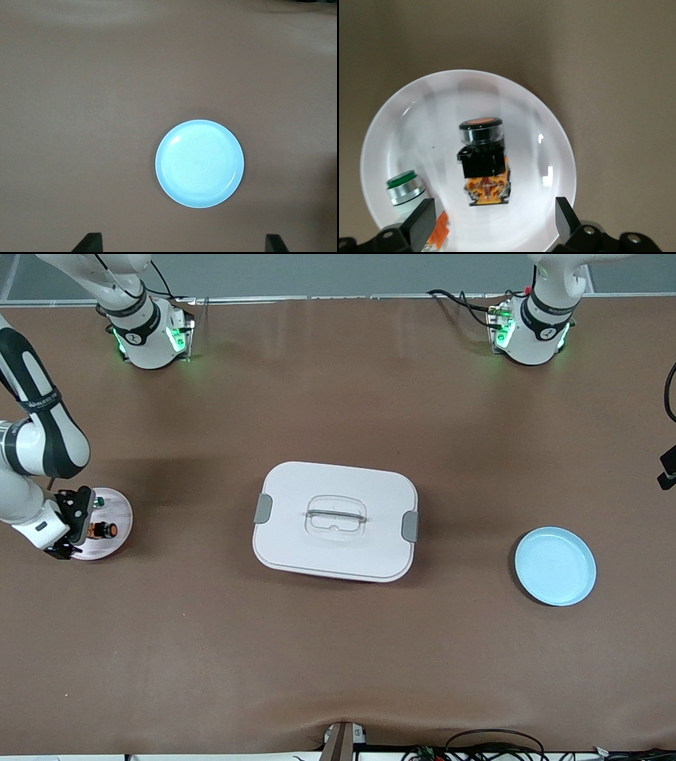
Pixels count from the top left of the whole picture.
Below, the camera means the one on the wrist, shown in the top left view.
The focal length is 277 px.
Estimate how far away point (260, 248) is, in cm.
60.1
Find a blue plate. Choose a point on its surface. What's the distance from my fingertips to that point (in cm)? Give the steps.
Where the fingertips would meet: at (183, 249), depth ≈ 16.4 cm
Blue plate: at (200, 164), depth ≈ 59.4 cm
Forward = object depth - fingertip depth = 59.4 - 16.4 = 43.0 cm
Right of the fingertips ≈ 0.9 cm
Down from the fingertips ≈ -2.1 cm
Straight-line distance = √(forward² + right² + down²) = √(43.0² + 0.9² + (-2.1)²) = 43.1 cm
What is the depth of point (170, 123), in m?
0.600
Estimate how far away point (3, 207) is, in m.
0.591
